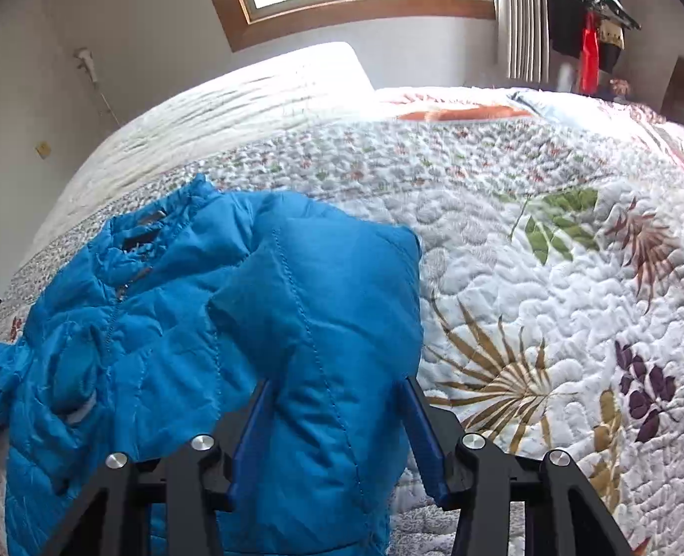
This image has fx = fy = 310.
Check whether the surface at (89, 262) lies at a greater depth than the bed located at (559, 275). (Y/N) Y.
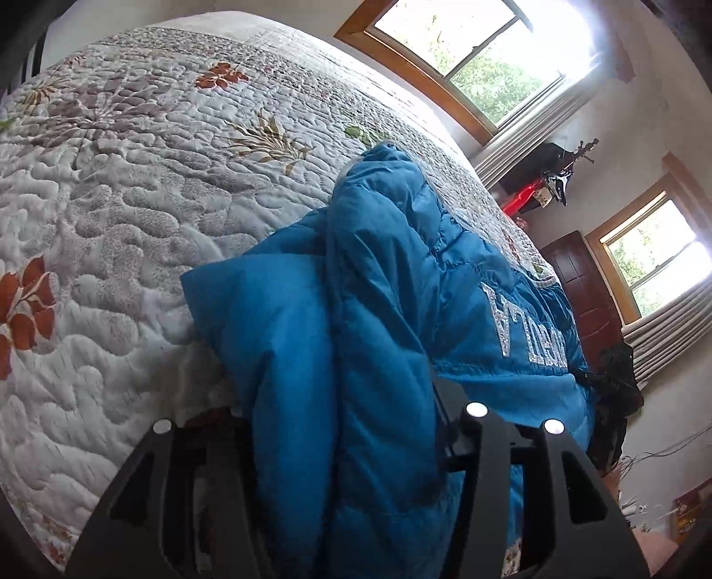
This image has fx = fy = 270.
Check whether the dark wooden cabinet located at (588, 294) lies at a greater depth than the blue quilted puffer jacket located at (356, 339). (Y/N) Y.
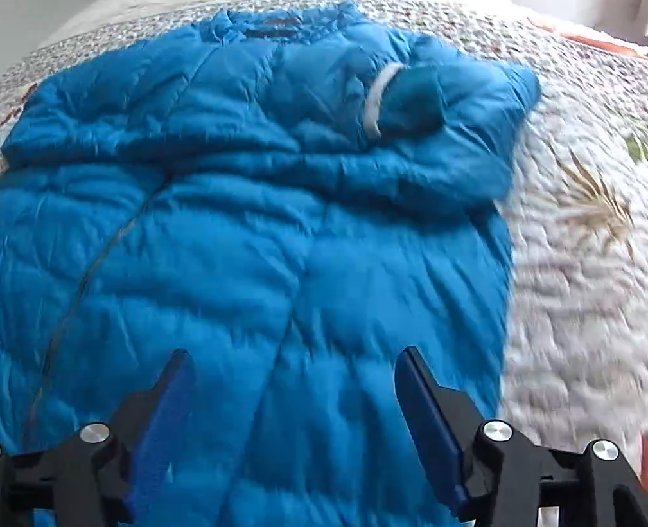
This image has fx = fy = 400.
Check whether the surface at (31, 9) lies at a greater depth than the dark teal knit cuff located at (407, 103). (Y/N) Y.
